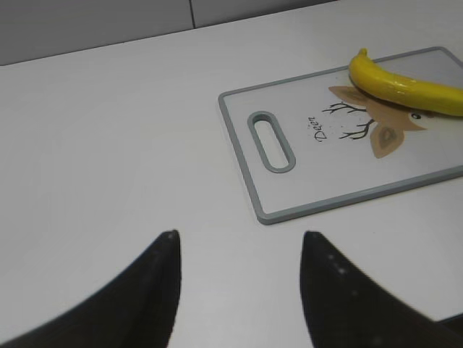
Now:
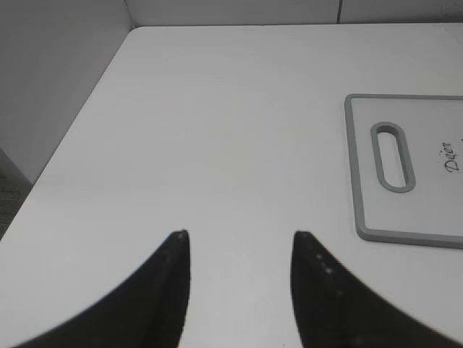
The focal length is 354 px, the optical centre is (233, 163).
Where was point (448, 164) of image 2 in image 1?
[317, 135]
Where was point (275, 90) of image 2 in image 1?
[150, 105]
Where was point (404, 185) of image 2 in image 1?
[287, 164]
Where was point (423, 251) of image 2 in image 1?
[316, 218]
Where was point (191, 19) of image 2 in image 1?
[41, 50]
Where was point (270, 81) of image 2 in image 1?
[143, 97]
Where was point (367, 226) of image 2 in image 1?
[265, 212]
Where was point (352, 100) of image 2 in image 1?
[224, 98]
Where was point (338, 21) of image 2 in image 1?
[194, 26]
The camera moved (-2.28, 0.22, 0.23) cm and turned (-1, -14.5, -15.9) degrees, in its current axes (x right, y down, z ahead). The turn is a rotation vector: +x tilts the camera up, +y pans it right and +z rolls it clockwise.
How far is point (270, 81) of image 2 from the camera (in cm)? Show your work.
In image 1: (143, 97)
Lens distortion: small
Corrected for the turn = (143, 97) rotated by (1, 14.5, 15.9) degrees = (255, 83)
Parallax in x = 255 - 270 = -15 px
Pixels from centre = 255 - 233 = 22 px
Depth = (focal length * move right - pixels from centre * move ahead) / parallax = (354 * (-2.28) - 22 * 0.23) / (-15) = (-807.12 - 5.06) / (-15) = -812.18 / (-15) = 54.1 cm
